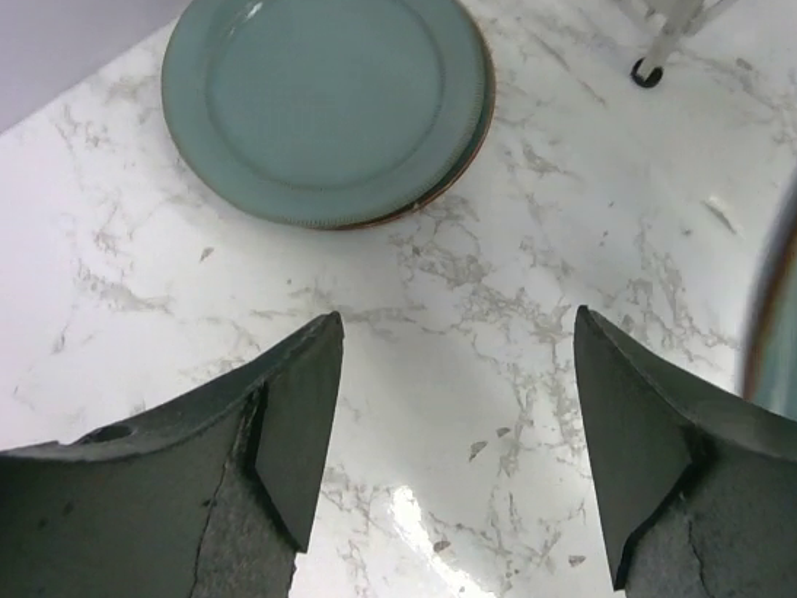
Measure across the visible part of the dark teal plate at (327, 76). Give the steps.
True size ≈ 22.0 cm
Opposite edges: (163, 83), (485, 83)
Apparent size = 485 − 163 = 322 px
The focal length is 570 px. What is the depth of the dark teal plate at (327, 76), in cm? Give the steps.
Distance = focal length × true size / apparent size = 570 × 22.0 / 322 = 38.9 cm
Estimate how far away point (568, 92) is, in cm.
43.9
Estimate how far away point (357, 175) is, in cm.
38.9
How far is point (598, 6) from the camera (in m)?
0.46
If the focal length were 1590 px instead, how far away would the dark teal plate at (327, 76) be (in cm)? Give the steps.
Distance = focal length × true size / apparent size = 1590 × 22.0 / 322 = 108.6 cm
